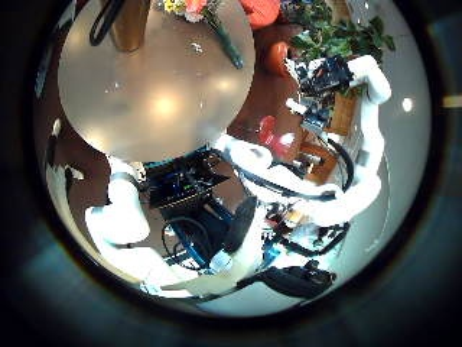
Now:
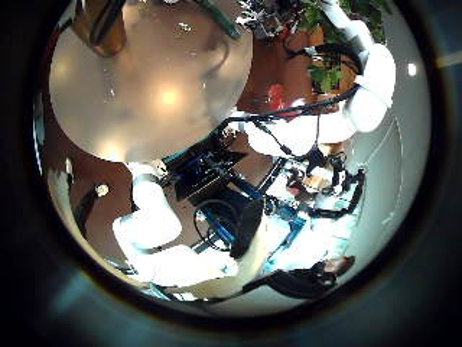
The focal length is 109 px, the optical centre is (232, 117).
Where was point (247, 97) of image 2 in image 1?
[239, 124]
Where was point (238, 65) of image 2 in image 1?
[236, 95]
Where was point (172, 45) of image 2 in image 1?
[182, 60]
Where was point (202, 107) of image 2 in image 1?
[196, 123]
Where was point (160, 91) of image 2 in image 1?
[161, 99]
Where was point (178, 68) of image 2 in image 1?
[182, 83]
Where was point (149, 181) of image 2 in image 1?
[126, 180]
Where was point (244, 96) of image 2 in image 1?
[236, 122]
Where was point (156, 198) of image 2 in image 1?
[131, 198]
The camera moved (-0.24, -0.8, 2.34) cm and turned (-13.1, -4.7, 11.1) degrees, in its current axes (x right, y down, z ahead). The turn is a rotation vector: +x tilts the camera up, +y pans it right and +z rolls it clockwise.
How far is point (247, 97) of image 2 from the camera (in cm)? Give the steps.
Same point in image 1: (239, 124)
Lens distortion: small
Corrected for the turn = (239, 124) rotated by (13.1, 4.7, -11.1) degrees = (247, 97)
Parallax in x = 247 - 247 = 0 px, too small to triangulate
Estimated depth ≈ 169.9 cm
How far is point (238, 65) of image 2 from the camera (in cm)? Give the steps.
Same point in image 1: (236, 95)
Lens distortion: small
Corrected for the turn = (236, 95) rotated by (13.1, 4.7, -11.1) degrees = (238, 66)
Parallax in y = 66 - 65 = 1 px, too small to triangulate
Estimated depth ≈ 47.4 cm
